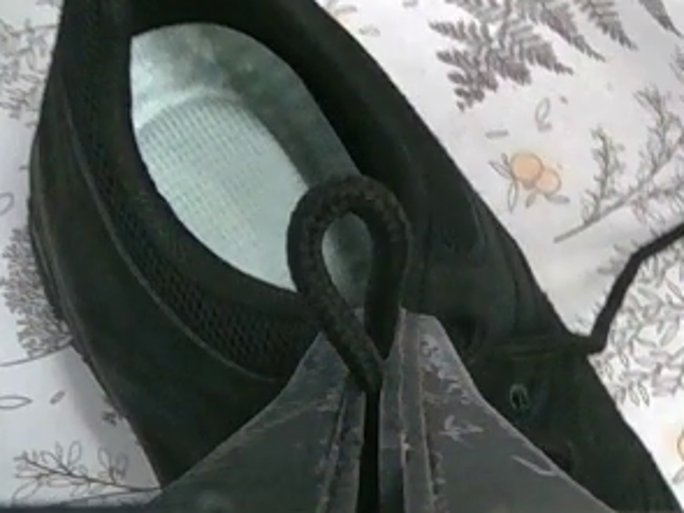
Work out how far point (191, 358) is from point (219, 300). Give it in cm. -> approximately 1.2 centimeters
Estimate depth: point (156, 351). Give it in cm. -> approximately 18.7 centimeters
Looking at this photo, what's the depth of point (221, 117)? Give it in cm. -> approximately 24.1 centimeters
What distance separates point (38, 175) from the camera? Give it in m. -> approximately 0.232 meters
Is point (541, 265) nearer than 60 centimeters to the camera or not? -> yes
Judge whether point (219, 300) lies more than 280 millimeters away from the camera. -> no
